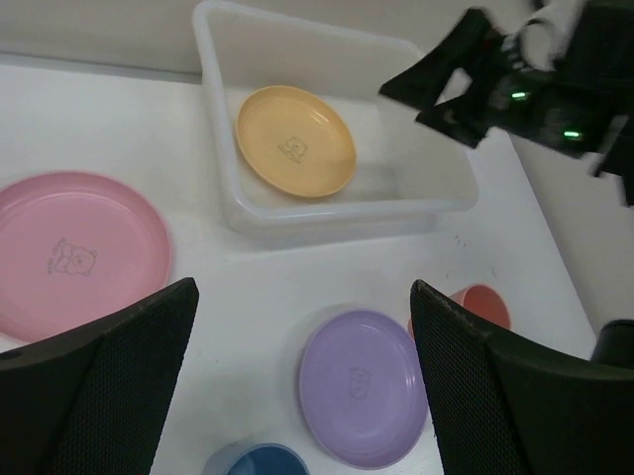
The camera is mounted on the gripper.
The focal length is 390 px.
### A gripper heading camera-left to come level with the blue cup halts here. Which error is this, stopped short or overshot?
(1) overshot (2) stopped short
2

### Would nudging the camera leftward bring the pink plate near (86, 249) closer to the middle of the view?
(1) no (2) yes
2

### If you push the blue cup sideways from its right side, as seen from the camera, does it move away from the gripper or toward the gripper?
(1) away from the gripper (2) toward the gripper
1

